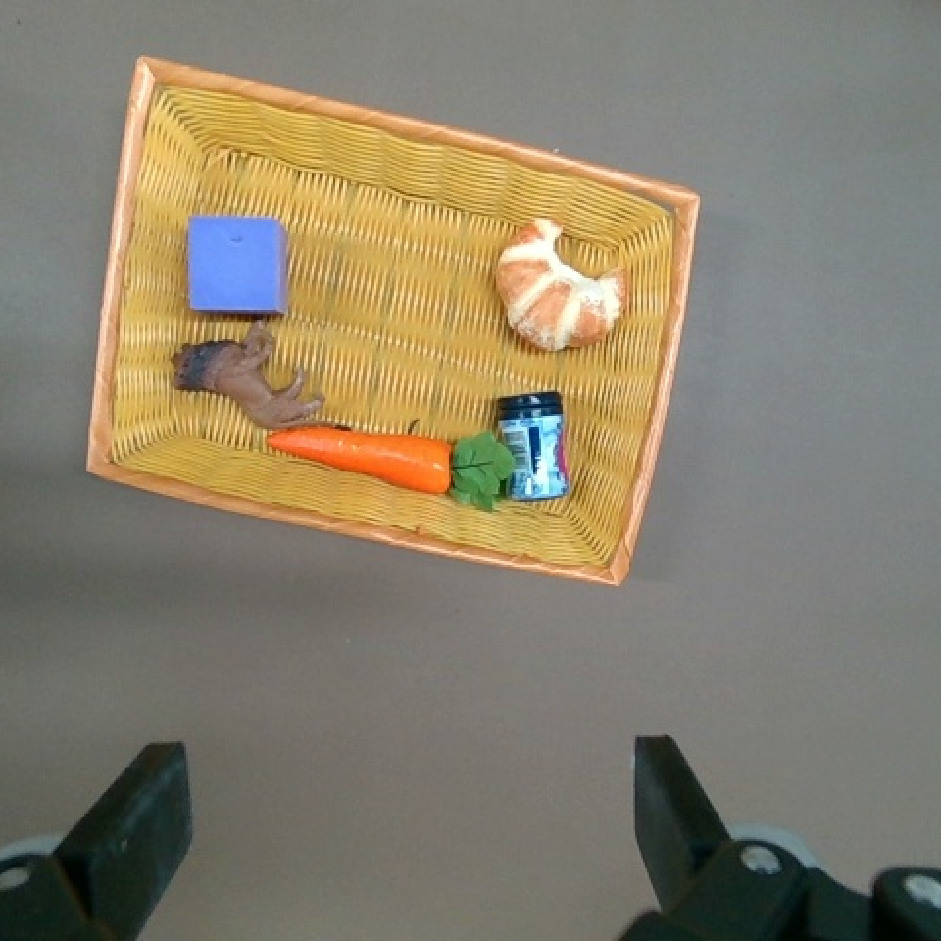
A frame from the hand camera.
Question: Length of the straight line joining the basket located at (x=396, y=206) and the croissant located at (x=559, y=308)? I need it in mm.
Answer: I'd say 151mm.

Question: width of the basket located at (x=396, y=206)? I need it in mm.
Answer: Roughly 399mm.

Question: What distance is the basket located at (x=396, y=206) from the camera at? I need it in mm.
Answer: Maybe 580mm.

